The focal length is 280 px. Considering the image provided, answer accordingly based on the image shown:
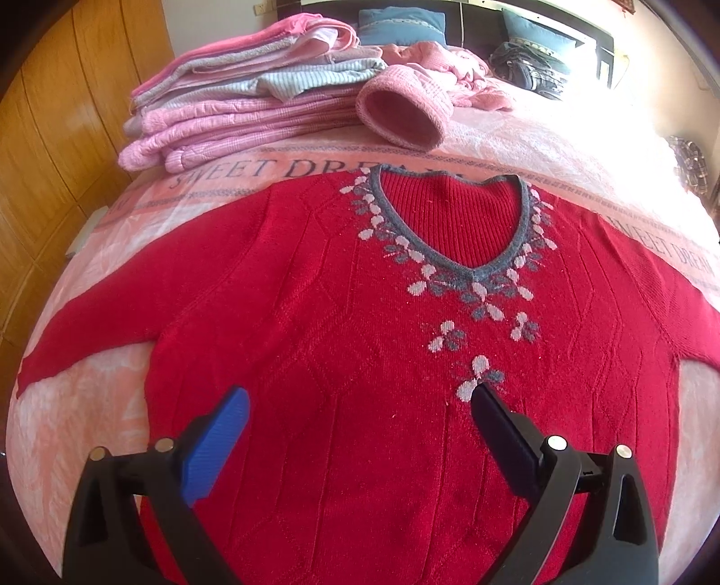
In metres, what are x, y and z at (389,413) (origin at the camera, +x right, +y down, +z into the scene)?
(0.016, 0.057, 0.136)

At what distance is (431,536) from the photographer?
98 millimetres

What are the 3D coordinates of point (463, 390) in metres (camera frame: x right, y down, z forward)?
(0.057, 0.046, 0.139)

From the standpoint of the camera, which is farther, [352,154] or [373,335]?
[352,154]

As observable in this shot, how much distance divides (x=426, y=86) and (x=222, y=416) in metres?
0.44

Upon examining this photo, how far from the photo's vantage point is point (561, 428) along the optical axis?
11.8 centimetres

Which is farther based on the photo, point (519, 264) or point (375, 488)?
point (519, 264)

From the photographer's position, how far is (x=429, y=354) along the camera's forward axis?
15.4cm

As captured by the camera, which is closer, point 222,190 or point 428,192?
point 428,192

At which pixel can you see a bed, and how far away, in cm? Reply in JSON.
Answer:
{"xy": [540, 149], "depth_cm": 32.0}

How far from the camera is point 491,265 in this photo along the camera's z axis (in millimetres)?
187

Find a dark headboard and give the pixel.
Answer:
[602,52]

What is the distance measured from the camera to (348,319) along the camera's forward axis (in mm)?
172

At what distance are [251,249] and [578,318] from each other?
262 millimetres

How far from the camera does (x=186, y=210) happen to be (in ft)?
0.87

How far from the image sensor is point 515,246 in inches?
7.68

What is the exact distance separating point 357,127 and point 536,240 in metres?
0.31

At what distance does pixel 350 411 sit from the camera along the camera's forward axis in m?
0.14

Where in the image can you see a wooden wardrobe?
[49,134]

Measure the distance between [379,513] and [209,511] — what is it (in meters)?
0.10
